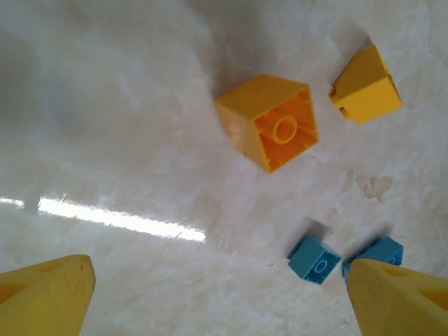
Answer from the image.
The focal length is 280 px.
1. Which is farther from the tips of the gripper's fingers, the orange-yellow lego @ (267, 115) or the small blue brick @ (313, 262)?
the small blue brick
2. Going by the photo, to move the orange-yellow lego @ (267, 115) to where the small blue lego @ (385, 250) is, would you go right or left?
right
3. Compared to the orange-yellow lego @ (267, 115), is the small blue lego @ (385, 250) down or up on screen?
down
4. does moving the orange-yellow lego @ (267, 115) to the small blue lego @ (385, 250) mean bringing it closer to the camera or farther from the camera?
farther
